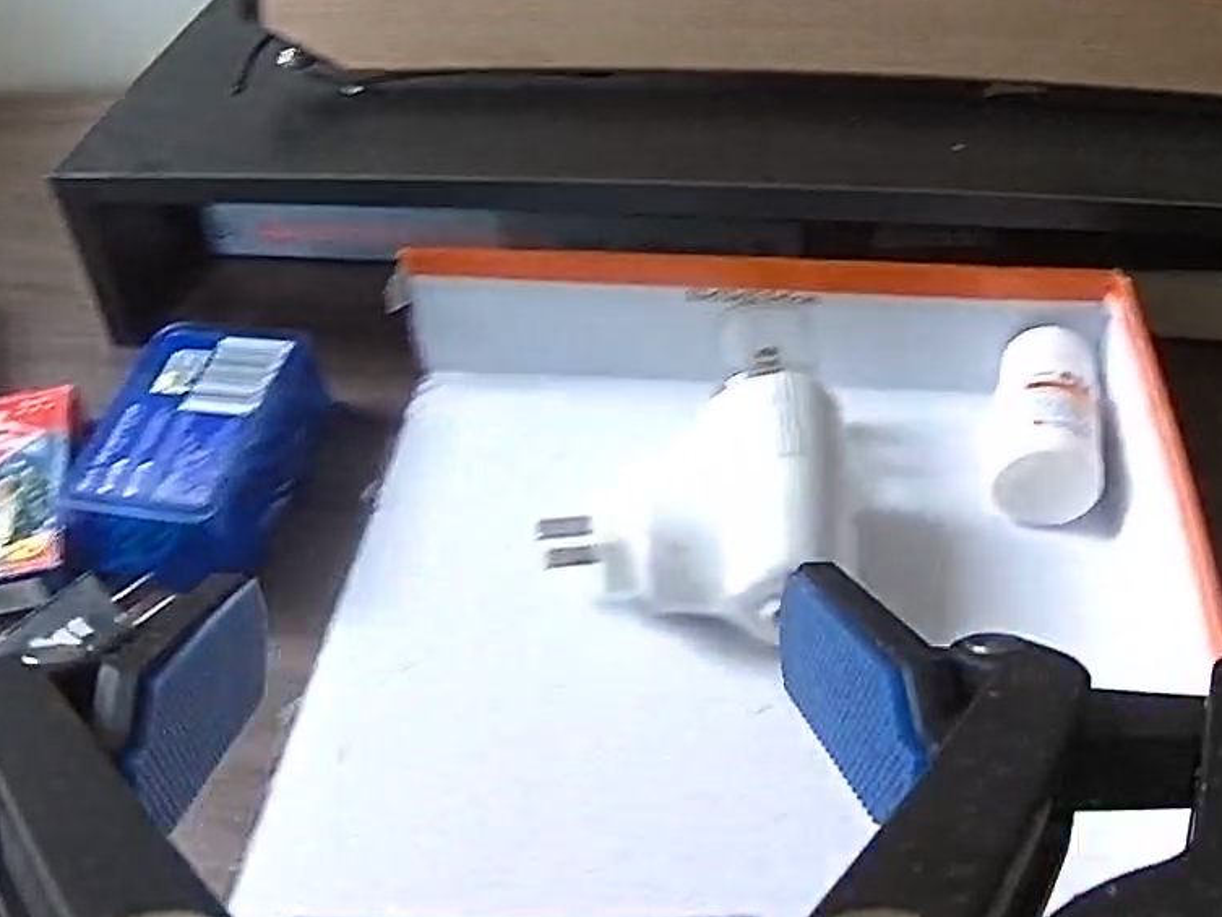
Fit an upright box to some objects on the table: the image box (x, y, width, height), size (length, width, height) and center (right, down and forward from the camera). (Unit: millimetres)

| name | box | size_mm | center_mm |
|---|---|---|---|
| blue plastic box | [62, 325, 267, 263] | [83, 60, 31] | [-123, 4, 357] |

